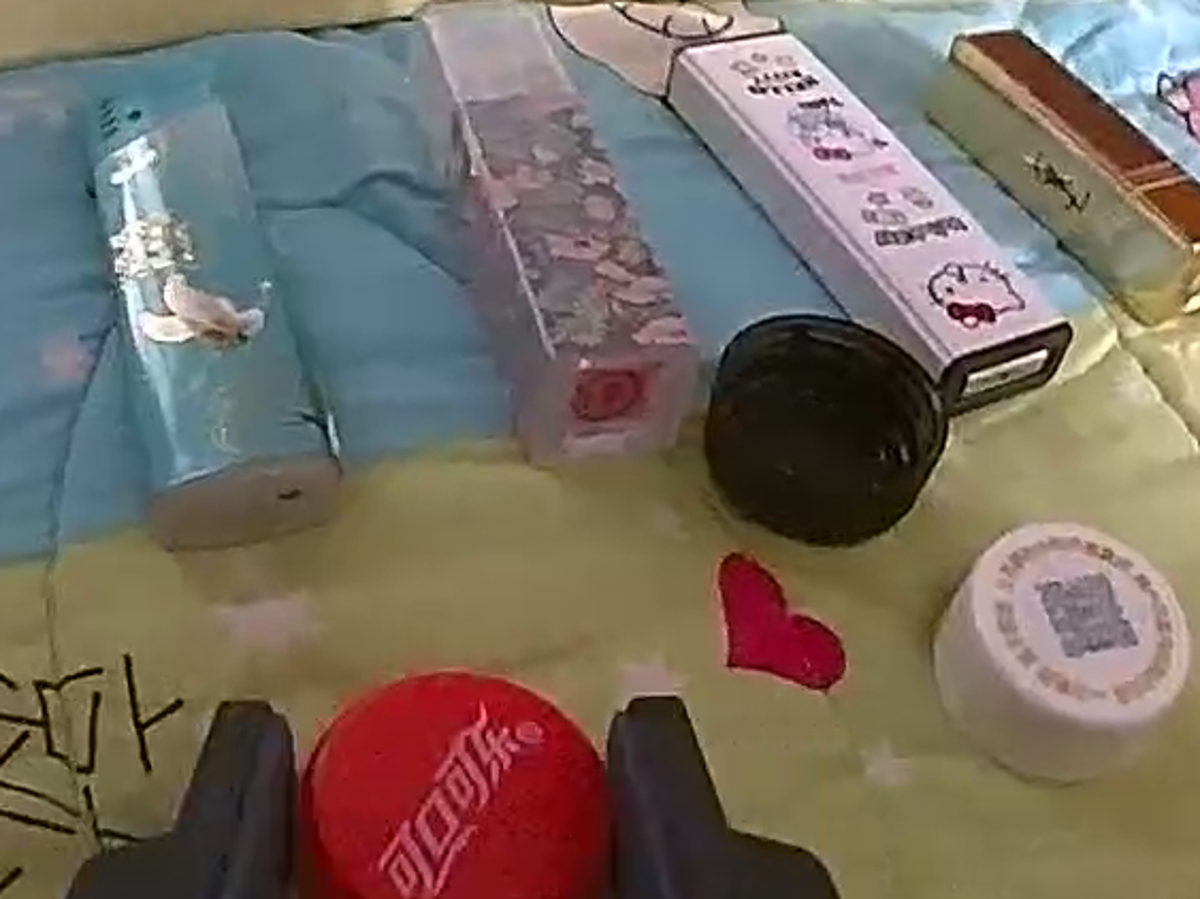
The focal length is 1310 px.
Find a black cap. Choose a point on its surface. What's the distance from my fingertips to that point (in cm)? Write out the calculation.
Where the fingertips would meet: at (454, 740), depth ~ 13.1 cm
Black cap: at (828, 427), depth ~ 15.5 cm
Ahead = object depth - fingertip depth = 15.5 - 13.1 = 2.4 cm
Right of the fingertips ~ 4.5 cm
Down from the fingertips ~ -3.1 cm
Distance = sqrt(ahead**2 + right**2 + down**2) = sqrt(2.4**2 + 4.5**2 + (-3.1)**2) = 6.0 cm
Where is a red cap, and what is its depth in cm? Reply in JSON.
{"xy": [450, 827], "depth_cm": 11.2}
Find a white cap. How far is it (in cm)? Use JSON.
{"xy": [1064, 650], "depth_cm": 13.2}
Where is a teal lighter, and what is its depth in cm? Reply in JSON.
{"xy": [214, 318], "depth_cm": 15.8}
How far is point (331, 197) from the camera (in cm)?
19.0
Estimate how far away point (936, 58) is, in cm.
23.2
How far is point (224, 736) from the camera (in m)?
0.113
